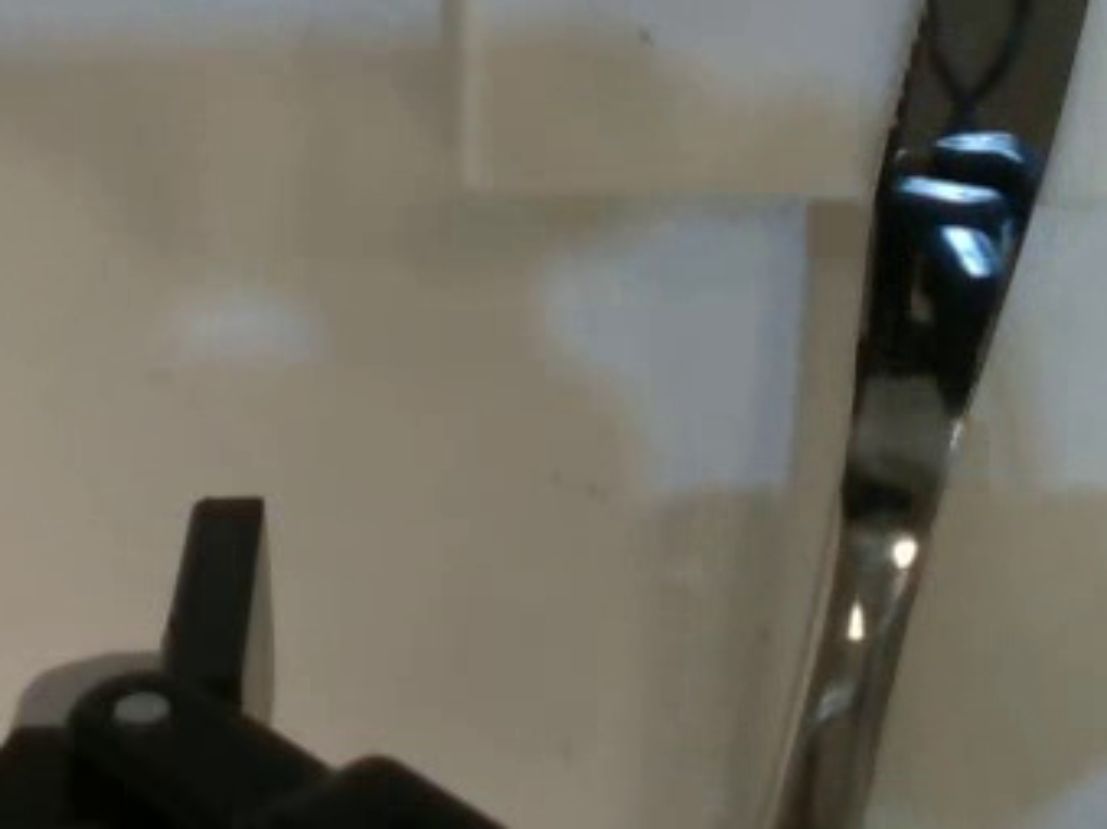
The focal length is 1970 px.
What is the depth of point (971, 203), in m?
0.230
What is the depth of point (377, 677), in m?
0.259
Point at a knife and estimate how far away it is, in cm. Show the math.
Pixel: (984, 83)
Edge pixels: (886, 143), (1040, 184)
Span in pixels = √((1040 - 886)² + (184 - 143)²) = 159 px
Actual span ≈ 1.8 cm
Distance from the camera = focal length × actual span / span in pixels = 1970 × 1.8 / 159 = 22.3 cm
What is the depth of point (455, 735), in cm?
25.9
